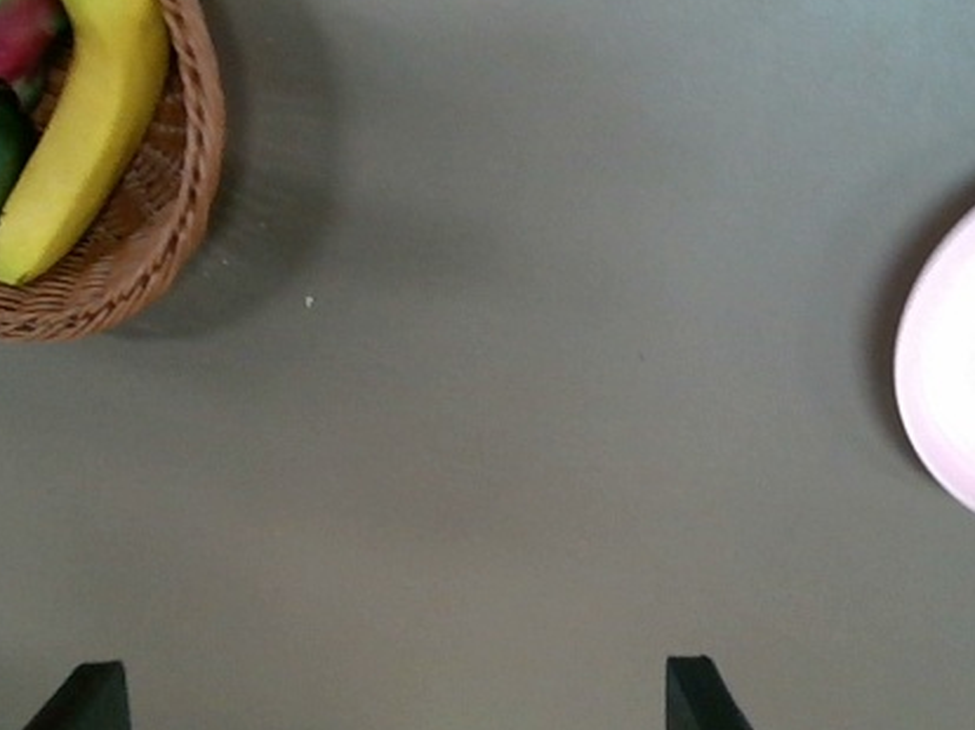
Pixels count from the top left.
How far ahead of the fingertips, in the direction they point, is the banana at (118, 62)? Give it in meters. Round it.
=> About 0.27 meters along the axis.
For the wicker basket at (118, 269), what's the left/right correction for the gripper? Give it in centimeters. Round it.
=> My estimate is 16 centimeters to the left.
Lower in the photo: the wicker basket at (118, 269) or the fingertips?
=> In the photo, the fingertips appear lower than the wicker basket at (118, 269).
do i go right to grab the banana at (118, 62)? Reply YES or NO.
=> NO.
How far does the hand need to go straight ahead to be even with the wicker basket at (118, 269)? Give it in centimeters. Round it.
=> Estimated 31 centimeters.
